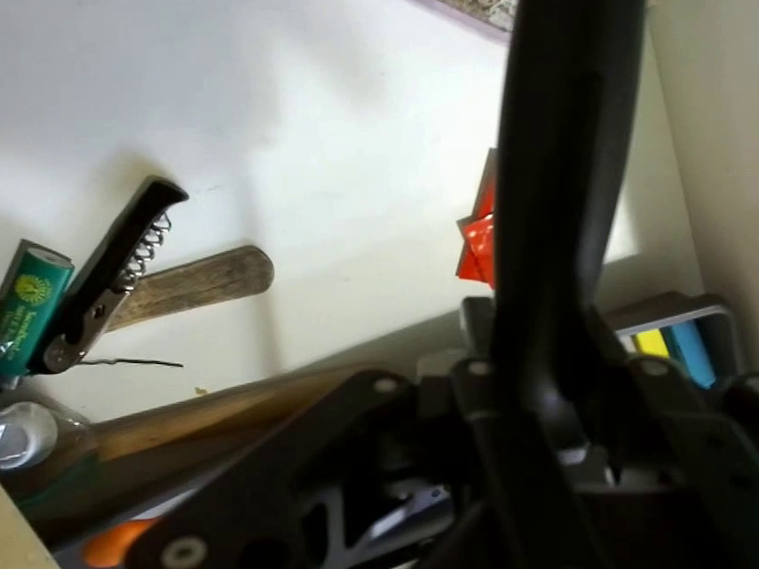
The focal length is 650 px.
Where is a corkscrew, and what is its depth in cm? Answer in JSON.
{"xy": [107, 279], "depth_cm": 35.4}
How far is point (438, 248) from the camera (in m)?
0.385
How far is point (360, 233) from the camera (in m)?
0.376
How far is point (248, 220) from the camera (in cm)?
36.6
